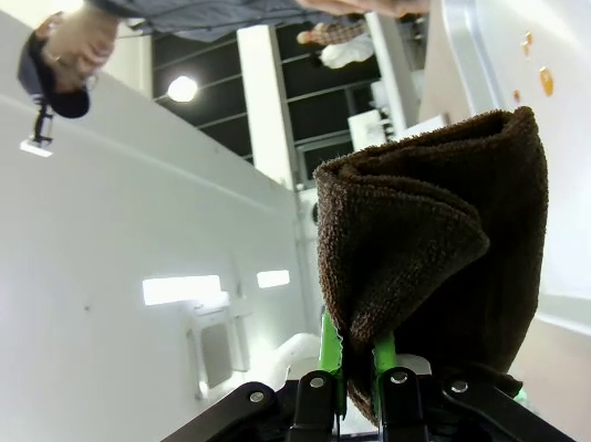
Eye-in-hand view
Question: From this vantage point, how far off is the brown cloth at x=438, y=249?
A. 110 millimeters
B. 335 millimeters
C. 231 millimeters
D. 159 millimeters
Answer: A.

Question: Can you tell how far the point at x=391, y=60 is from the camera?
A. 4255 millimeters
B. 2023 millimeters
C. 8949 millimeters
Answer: B.

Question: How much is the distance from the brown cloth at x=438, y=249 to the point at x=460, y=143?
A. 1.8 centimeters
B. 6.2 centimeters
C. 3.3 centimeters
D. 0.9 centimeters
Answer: C.

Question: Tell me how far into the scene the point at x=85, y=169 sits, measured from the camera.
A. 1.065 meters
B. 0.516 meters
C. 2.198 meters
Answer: C.

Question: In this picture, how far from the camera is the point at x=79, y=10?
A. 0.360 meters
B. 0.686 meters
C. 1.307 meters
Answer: B.

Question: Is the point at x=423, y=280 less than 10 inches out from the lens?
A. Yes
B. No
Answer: A.

